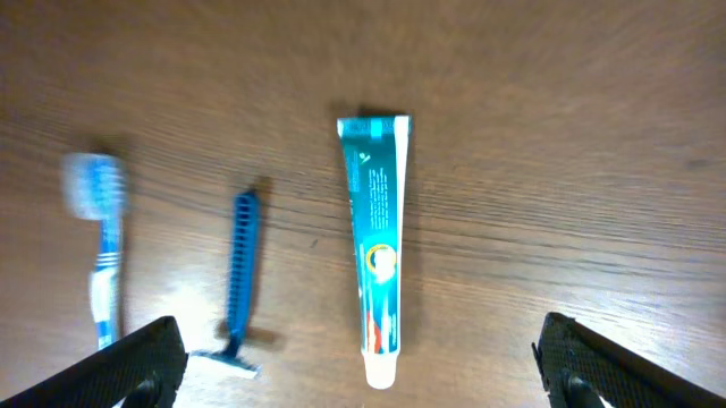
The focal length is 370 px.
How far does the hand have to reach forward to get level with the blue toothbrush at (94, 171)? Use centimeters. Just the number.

11.6

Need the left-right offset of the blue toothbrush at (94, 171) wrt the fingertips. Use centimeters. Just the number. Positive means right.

-14.7

